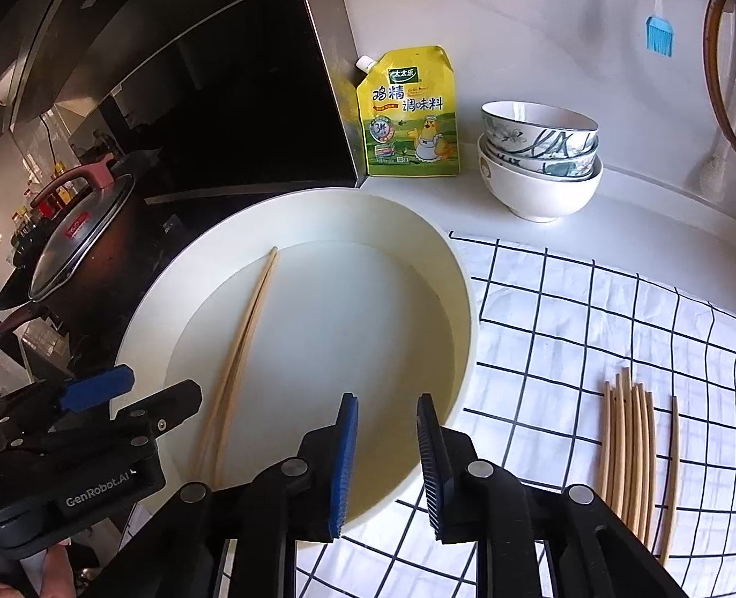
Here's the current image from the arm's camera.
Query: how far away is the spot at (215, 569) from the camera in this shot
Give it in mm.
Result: 47 millimetres from the camera.
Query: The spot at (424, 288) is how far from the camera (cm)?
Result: Around 26.1 centimetres.
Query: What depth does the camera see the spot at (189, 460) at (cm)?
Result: Approximately 20.7 centimetres.
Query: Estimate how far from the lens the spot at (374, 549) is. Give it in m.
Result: I'd estimate 0.169 metres.
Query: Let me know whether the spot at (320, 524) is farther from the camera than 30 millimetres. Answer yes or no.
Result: yes
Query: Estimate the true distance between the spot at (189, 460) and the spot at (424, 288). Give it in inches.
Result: I'd say 9.2 inches.
